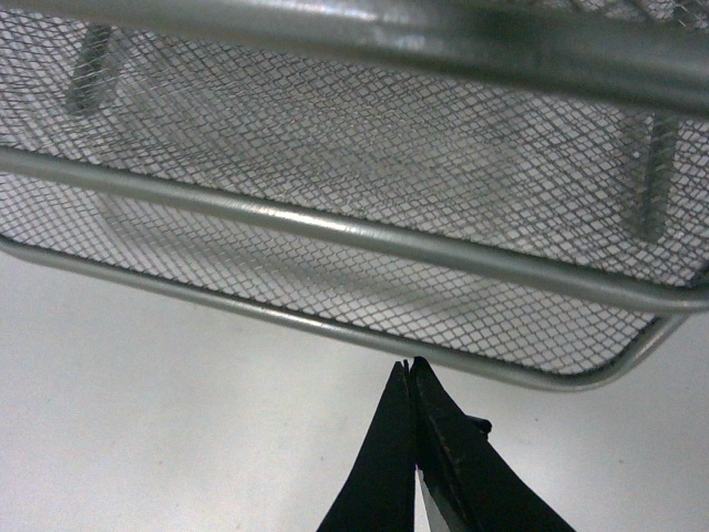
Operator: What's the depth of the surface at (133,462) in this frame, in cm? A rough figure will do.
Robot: 19 centimeters or so.
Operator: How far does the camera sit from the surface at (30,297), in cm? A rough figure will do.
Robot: 22 centimeters from the camera.
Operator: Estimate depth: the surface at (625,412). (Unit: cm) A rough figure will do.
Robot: Looks like 18 centimeters.
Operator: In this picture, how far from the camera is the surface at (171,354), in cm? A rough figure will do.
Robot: That's 20 centimeters.
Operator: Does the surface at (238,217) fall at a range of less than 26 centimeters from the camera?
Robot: yes
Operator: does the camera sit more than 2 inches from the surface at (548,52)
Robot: yes
